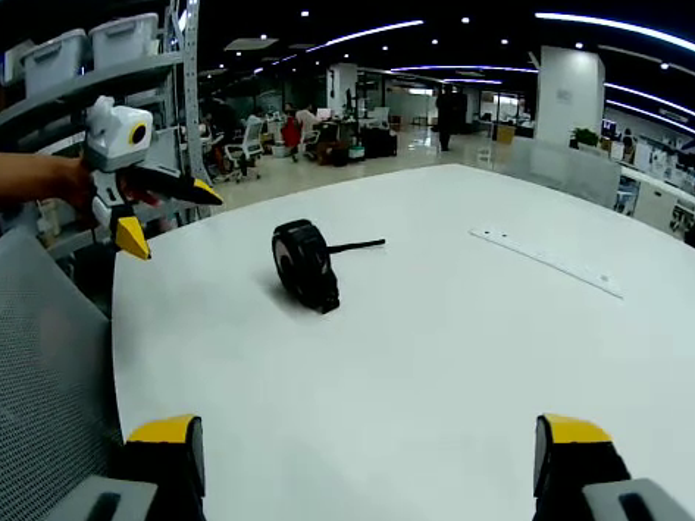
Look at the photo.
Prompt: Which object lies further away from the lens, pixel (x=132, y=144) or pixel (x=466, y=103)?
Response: pixel (x=466, y=103)

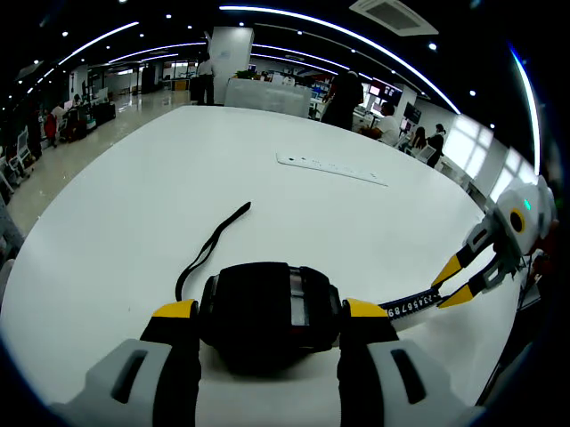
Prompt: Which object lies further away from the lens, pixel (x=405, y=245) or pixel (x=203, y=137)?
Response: pixel (x=203, y=137)

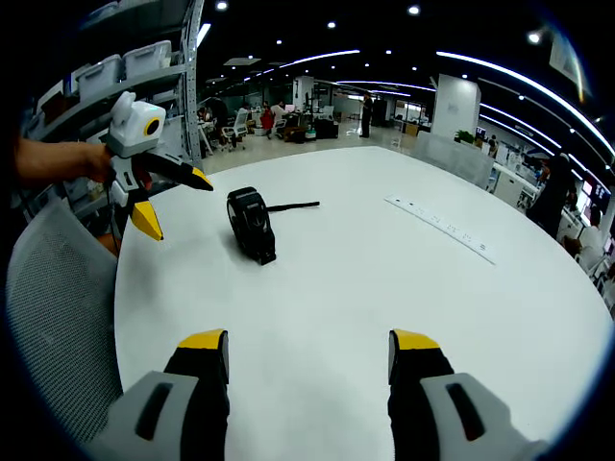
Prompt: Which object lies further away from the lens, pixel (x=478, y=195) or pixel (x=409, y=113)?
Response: pixel (x=409, y=113)

